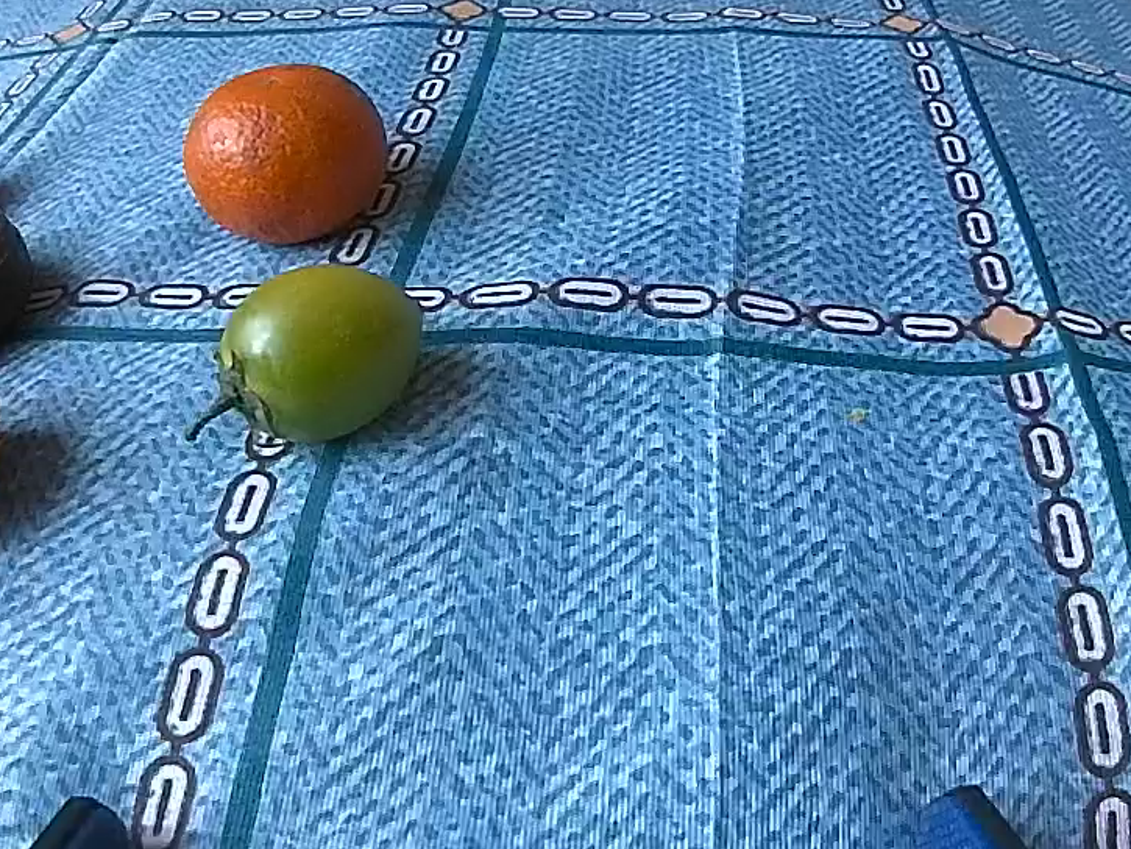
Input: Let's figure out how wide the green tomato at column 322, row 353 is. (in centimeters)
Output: roughly 3.0 cm
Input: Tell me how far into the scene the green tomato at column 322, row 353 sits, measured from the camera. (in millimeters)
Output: roughly 136 mm
